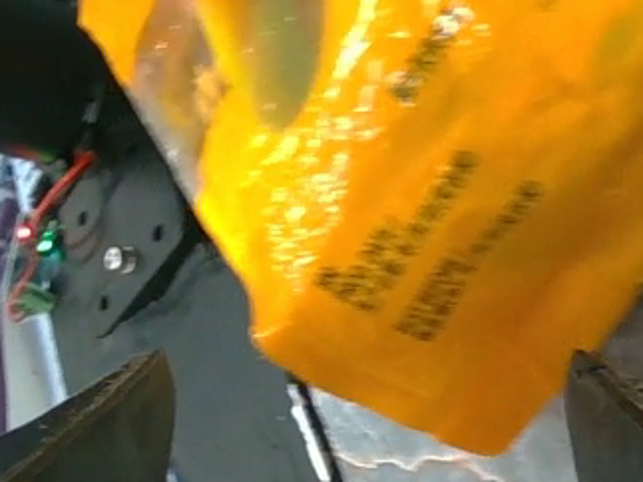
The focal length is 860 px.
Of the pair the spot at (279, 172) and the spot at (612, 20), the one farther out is the spot at (279, 172).
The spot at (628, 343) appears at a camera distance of 17.0 cm.
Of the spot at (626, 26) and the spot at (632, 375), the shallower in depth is the spot at (626, 26).
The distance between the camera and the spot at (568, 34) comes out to 12.2 cm.
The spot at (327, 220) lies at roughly 13.6 cm from the camera.
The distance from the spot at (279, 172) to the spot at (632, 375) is 8.3 cm.
